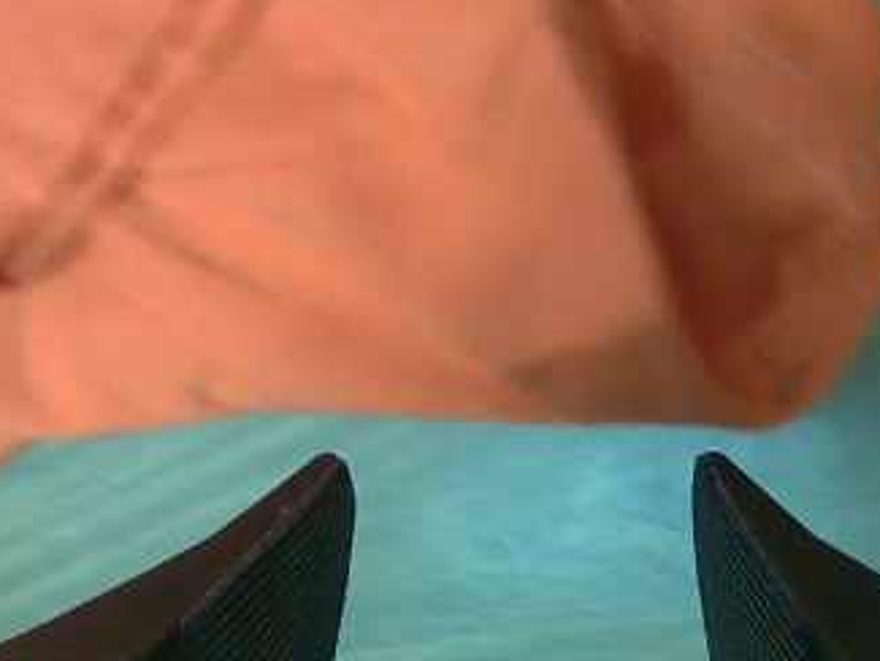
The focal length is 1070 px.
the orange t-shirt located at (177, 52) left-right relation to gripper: left
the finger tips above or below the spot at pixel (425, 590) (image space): above
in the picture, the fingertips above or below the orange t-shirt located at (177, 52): below
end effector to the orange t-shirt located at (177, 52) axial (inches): 4
